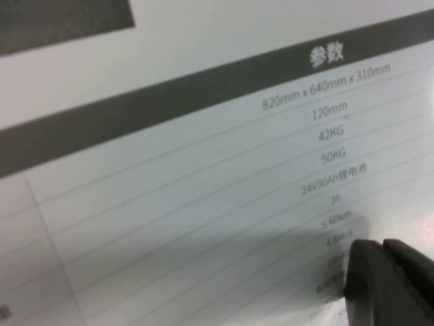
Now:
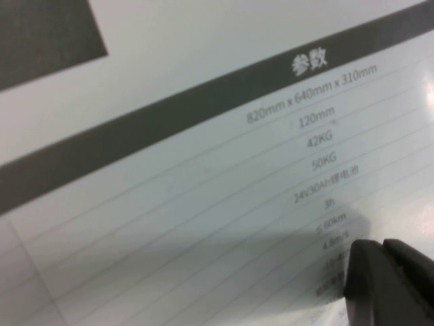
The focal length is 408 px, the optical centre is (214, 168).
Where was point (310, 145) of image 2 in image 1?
[321, 138]
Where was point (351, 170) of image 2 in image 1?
[359, 168]
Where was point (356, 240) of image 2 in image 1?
on the gripper
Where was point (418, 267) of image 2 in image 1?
on the gripper
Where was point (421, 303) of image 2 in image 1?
on the gripper
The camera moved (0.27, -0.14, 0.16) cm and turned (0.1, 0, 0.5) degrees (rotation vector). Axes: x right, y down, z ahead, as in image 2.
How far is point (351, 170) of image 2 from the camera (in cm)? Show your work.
Same point in image 1: (359, 168)
Lens distortion: small
Corrected for the turn = (359, 168) rotated by (-0.1, 0, -0.5) degrees = (359, 167)
Shift in x = 359 - 351 = 8 px, too small to triangulate
Depth by eye: about 11.1 cm
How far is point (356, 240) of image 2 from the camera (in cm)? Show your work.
Same point in image 1: it moves with the camera, so can't triangulate
Depth by eye: about 11.1 cm
